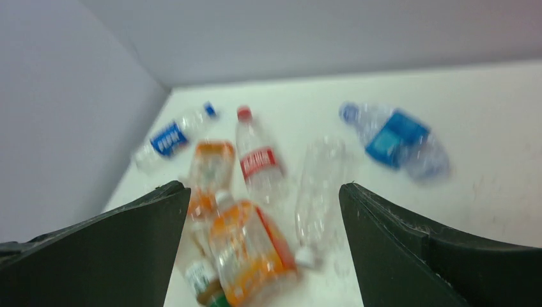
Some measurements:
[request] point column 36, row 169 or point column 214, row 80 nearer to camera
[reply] Point column 36, row 169.
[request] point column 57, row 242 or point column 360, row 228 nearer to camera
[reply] Point column 57, row 242.
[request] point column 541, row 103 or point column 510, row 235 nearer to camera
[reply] Point column 510, row 235.
